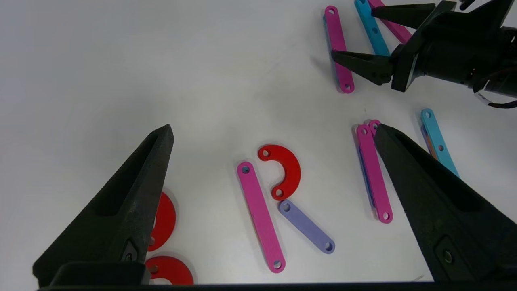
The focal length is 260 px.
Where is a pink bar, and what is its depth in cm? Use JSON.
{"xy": [264, 228], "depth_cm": 30.0}
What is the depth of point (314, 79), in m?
0.36
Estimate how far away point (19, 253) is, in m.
0.26
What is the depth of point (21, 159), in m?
0.27
